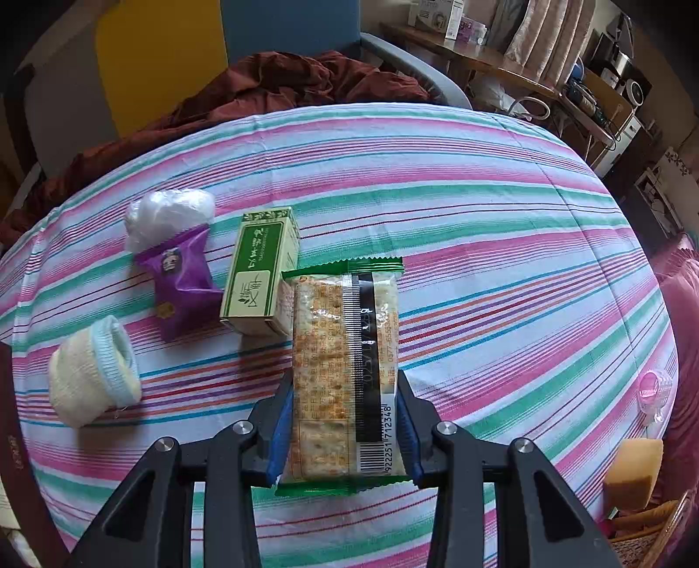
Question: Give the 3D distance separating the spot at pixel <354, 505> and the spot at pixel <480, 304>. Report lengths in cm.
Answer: approx. 15.1 centimetres

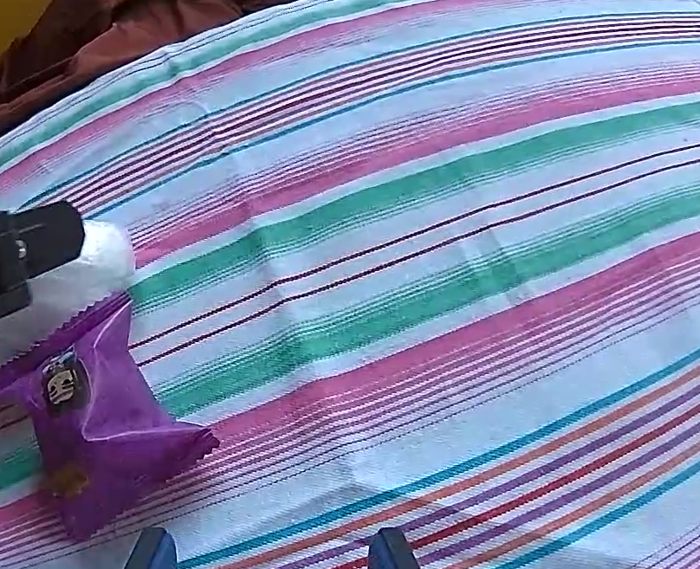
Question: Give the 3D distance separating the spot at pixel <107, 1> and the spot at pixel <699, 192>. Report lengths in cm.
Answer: approx. 40.4 centimetres

